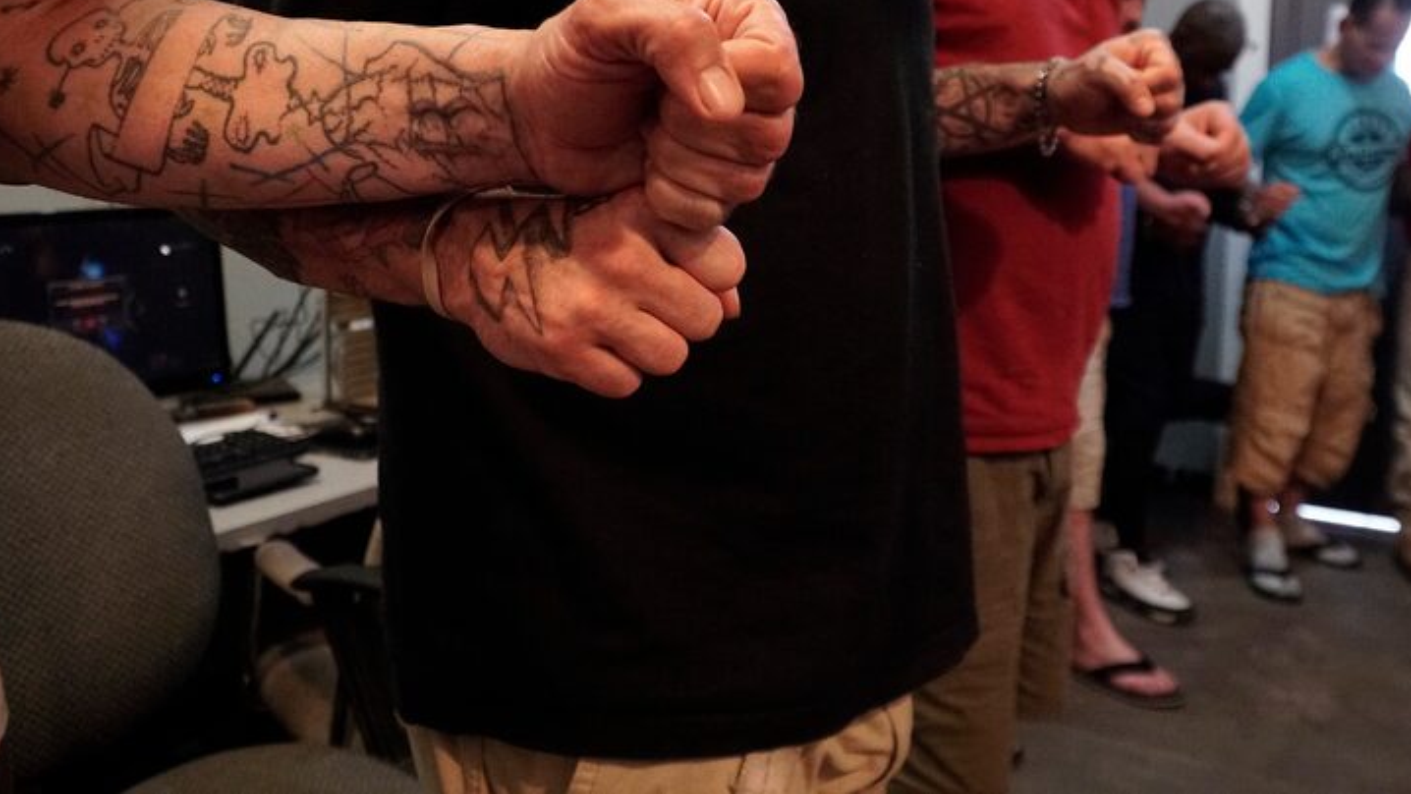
Find the distance between the beaded bracelet @ (x=1044, y=107) and the camera. Answer in m. Round it. Answer: 1.2
How much distance separates the camera from the khaki pants @ (x=1009, y=629)? Answer in m. Round it. Answer: 1.3
Kindly provide the distance between the computer keyboard @ (x=248, y=464) and the beaded bracelet @ (x=1044, y=107). Answer in m. Round it. Answer: 1.1
Which of these two is further from the camera: the computer keyboard @ (x=248, y=464), the red t-shirt @ (x=1022, y=189)? Answer: computer keyboard
distance camera the spot at pixel (x=702, y=523)
Answer in m. Round it. Answer: 0.9
